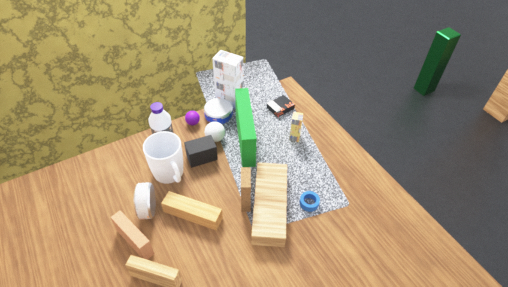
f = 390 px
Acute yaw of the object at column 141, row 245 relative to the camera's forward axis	47°
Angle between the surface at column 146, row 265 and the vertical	90°
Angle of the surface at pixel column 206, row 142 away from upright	90°
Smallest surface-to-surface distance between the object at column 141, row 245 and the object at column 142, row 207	2.1cm
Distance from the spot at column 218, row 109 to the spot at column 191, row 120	8.5cm
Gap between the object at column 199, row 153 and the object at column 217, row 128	0.5cm
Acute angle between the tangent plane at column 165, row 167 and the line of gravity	2°
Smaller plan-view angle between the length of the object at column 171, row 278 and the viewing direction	74°
